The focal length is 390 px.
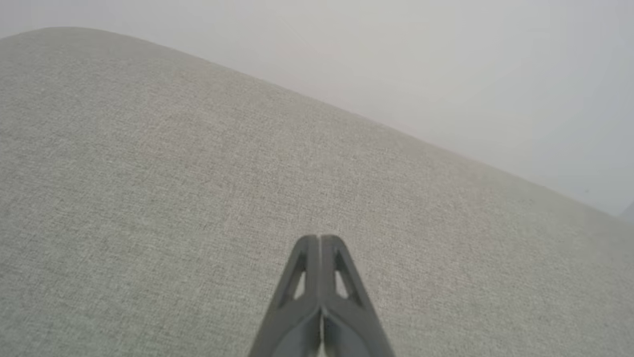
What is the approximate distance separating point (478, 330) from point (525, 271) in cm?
9.3

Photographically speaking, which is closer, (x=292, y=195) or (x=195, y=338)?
(x=195, y=338)

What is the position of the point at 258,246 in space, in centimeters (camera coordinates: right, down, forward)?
(-3.6, 4.2, 24.0)

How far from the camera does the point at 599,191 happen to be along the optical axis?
0.741 m

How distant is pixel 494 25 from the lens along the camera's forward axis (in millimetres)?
610

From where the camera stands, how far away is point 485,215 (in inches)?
14.01

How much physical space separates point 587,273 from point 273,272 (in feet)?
0.938

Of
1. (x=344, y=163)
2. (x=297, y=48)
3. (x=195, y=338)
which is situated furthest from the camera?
(x=297, y=48)

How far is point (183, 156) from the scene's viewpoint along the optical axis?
28.9 centimetres

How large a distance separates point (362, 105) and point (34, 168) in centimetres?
53.2

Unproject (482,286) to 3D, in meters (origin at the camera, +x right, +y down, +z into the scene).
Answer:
(0.119, 0.077, 0.274)

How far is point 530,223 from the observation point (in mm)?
374

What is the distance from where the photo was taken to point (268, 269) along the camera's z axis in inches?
9.01

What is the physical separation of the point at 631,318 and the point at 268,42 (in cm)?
59.1

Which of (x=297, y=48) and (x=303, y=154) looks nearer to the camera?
(x=303, y=154)

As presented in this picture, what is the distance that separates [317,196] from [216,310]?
0.123 m

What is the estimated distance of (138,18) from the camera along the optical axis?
2.136ft

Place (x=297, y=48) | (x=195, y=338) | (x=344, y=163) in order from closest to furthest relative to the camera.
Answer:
(x=195, y=338) < (x=344, y=163) < (x=297, y=48)

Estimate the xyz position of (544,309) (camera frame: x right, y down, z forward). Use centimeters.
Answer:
(16.7, 9.6, 27.6)

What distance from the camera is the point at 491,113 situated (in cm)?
68.2

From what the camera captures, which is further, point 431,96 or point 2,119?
point 431,96

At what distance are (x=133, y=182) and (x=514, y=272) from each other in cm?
28.5

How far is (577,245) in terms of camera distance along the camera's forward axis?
369 mm
